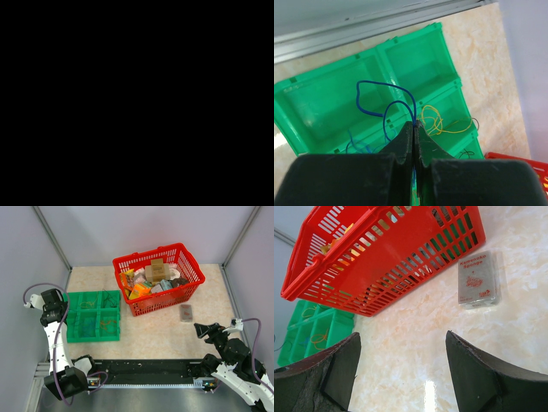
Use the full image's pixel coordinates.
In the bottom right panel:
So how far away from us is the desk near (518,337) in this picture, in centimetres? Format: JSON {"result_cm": 29.6}
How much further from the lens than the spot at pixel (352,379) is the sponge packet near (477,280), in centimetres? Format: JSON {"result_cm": 23.0}
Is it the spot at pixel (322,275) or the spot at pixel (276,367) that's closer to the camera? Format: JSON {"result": "spot at pixel (322,275)"}
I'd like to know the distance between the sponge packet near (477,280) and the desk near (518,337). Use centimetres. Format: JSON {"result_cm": 12.7}
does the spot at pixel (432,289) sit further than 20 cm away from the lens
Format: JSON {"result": true}
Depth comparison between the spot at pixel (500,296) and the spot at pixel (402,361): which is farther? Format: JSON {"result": "spot at pixel (402,361)"}
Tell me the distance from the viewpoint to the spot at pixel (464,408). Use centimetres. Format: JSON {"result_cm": 10.3}
